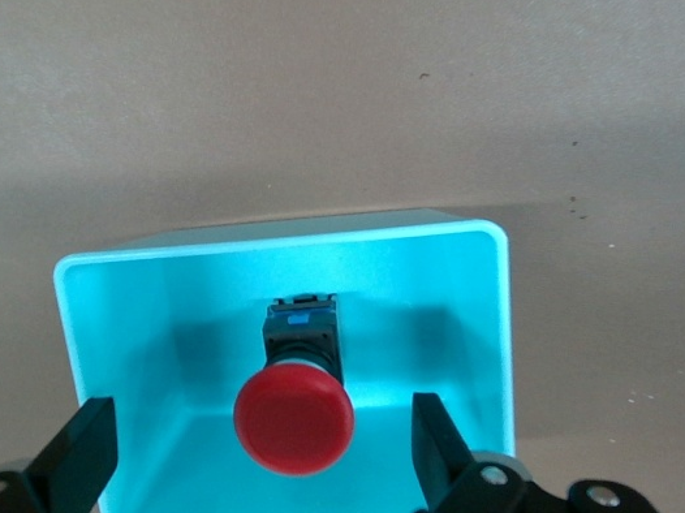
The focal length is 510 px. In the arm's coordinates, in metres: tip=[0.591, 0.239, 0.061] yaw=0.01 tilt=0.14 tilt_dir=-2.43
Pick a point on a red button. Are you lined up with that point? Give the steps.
Red button: at (294, 421)
Spot straight below the gripper: (266, 407)
Offset right in the image ≈ 0.010 m
Offset up in the image ≈ 0.002 m
Image right, in the arm's axes = (cos(yaw), sin(yaw)) = (cos(0.01), sin(0.01)) = (1.000, 0.010)
Image up, in the arm's axes = (-sin(yaw), cos(yaw)) = (-0.010, 1.000)
Move = offset right × image right + offset up × image up = 0.010 × (1.000, 0.010) + 0.002 × (-0.010, 1.000) = (0.010, 0.002) m
Target = tip + move = (0.591, 0.239) + (0.010, 0.002) = (0.601, 0.241) m
Distance to move = √(0.010² + 0.002²) = 0.010 m
Lined up (within 0.02 m)? 0.010 < 0.02, so yes
